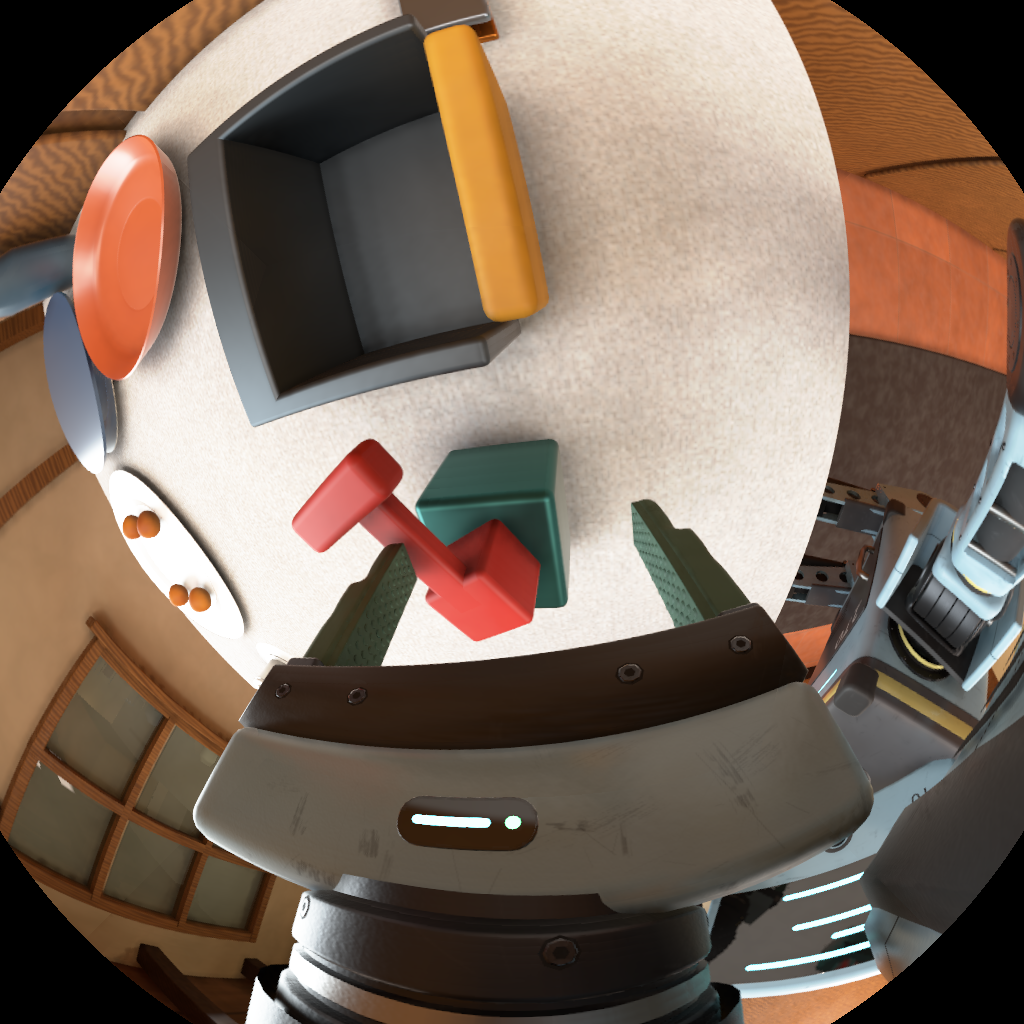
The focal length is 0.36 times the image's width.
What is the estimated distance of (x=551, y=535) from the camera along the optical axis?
0.195 meters

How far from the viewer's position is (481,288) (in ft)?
0.375

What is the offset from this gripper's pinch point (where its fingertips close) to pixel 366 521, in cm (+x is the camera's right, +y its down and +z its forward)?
(-6.6, -0.9, -0.2)

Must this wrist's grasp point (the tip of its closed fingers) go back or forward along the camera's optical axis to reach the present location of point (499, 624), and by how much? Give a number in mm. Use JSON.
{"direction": "forward", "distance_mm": 25}

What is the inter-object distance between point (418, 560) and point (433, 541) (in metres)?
0.011

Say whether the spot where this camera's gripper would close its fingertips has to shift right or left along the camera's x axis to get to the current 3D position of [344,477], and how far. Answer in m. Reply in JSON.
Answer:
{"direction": "left", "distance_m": 0.062}

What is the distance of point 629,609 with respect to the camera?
0.319 metres

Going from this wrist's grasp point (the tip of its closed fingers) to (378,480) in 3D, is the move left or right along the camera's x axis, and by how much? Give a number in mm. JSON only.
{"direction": "left", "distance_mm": 49}

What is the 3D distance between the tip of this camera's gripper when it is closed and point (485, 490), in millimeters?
51

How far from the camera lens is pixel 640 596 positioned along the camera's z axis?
30.8cm

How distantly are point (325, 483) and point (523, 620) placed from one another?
4.34 inches

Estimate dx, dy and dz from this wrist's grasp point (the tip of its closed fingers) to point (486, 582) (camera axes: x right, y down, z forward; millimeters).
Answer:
(-14, 18, 9)

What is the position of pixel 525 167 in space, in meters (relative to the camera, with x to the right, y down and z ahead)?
(0.008, -0.194, 0.139)

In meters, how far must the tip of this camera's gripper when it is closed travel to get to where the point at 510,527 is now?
0.044

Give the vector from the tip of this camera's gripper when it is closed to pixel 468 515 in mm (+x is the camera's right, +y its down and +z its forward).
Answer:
(-26, -11, 43)

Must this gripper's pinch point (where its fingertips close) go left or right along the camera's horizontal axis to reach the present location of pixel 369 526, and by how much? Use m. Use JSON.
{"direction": "left", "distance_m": 0.065}

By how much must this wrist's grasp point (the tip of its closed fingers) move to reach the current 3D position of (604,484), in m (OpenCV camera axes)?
(0.063, -0.033, 0.098)

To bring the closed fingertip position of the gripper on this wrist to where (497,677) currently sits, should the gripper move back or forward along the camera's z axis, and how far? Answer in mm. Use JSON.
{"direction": "back", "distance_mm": 92}

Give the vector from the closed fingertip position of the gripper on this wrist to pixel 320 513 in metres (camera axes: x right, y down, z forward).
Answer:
(-0.079, -0.013, -0.020)

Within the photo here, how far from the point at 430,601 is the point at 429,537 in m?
0.037
